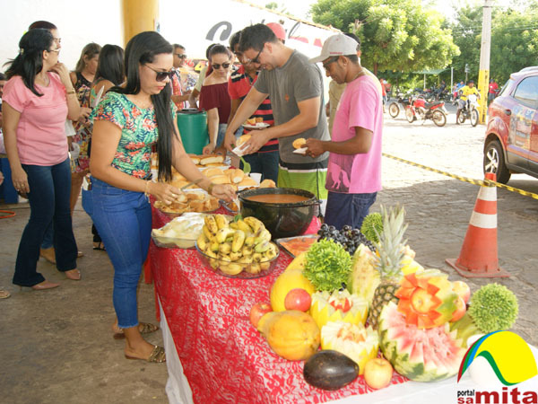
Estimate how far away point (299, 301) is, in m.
1.598
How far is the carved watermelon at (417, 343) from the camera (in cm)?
134.9
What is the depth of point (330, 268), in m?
1.638
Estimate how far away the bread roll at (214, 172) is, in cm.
352.7
